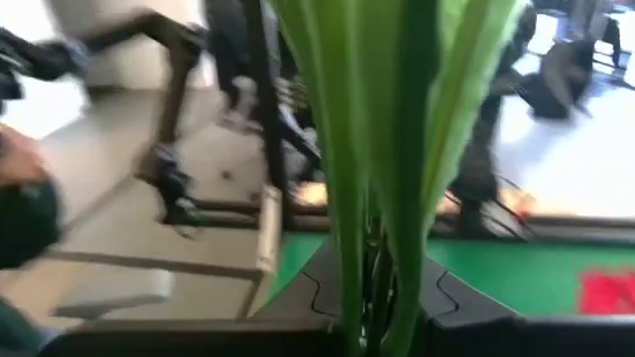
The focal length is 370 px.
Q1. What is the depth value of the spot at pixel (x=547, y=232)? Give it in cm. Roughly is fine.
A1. approximately 68 centimetres

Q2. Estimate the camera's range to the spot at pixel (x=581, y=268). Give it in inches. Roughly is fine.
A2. approximately 24 inches

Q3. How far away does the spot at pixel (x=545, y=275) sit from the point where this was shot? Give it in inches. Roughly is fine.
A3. approximately 24 inches

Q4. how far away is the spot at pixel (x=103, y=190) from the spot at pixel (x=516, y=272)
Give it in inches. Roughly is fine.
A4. approximately 109 inches

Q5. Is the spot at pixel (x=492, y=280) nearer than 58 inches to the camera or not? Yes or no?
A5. yes

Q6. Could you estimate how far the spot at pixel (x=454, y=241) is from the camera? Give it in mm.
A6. approximately 707 millimetres

